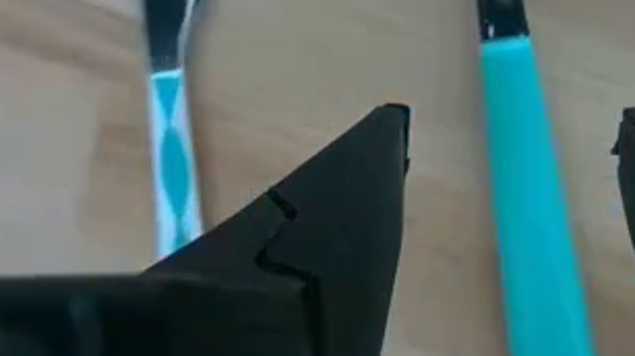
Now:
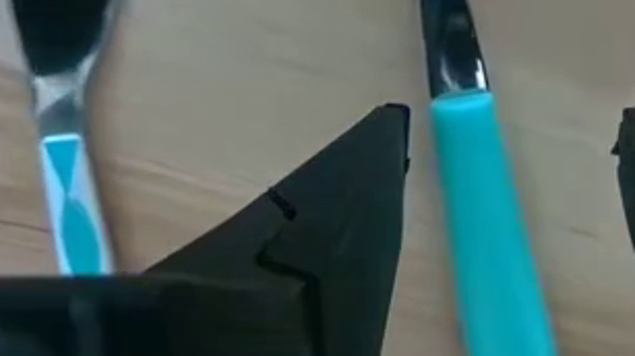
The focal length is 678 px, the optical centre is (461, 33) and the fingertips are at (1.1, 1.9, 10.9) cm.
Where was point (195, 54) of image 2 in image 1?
[282, 7]
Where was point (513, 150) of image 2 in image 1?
[550, 99]
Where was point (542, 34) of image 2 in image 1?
out of view
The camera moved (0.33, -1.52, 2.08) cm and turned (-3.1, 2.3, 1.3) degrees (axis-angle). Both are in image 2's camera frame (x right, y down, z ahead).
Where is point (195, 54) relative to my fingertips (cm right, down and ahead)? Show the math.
Same point in image 1: (282, 7)
Lens distortion: small
Corrected for the turn = (282, 7) rotated by (3.1, -2.3, -1.3) degrees = (251, -26)
Shift in y = -26 − 54 = -80 px
Pixels from centre = -26 − 33 = -59 px
Depth = (focal length × move down − pixels from centre × move ahead) / shift = (678 × (-1.52) − (-59) × 2.08) / (-80) = (-1030.56 − (-122.72)) / (-80) = -907.84 / (-80) = 11.3 cm
Right of the camera = (x − centre x) × depth / focal length = (195 − 461) × 11.3 / 678 = -4.4 cm
Down from the camera = (y − centre y) × depth / focal length = (54 − 33) × 11.3 / 678 = 0.4 cm
Offset = (right, down, depth) − fingertips = (-4.4, 0.4, 11.3) − (1.1, 1.9, 10.9) = (-5.5, -1.5, 0.4) cm
Between the fingers? no
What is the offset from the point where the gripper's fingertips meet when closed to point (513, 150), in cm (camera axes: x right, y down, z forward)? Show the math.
Same point in image 1: (550, 99)
Lens distortion: small
Corrected for the turn = (550, 99) rotated by (3.1, -2.3, -1.3) degrees = (523, 60)
Shift in y = 60 − 150 = -90 px
Pixels from centre = 60 − 33 = 27 px
Depth = (focal length × move down − pixels from centre × move ahead) / shift = (678 × (-1.52) − 27 × 2.08) / (-90) = (-1030.56 − 56.16) / (-90) = -1086.72 / (-90) = 12.1 cm
Right of the camera = (x − centre x) × depth / focal length = (513 − 461) × 12.1 / 678 = 0.9 cm
Down from the camera = (y − centre y) × depth / focal length = (150 − 33) × 12.1 / 678 = 2.1 cm
Offset = (right, down, depth) − fingertips = (0.9, 2.1, 12.1) − (1.1, 1.9, 10.9) = (-0.2, 0.2, 1.2) cm
Between the fingers? maybe
